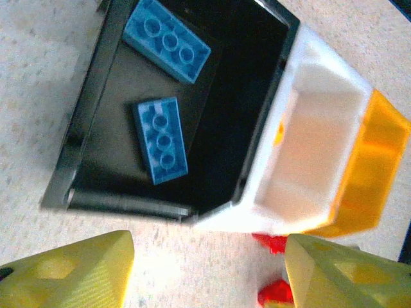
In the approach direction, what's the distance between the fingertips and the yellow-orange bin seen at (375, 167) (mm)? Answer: 221 millimeters
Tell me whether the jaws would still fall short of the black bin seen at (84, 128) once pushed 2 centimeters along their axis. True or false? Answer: true
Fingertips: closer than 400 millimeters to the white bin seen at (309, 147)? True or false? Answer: true
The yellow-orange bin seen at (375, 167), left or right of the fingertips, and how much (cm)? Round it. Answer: 22 centimeters right
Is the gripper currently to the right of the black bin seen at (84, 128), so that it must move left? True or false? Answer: true
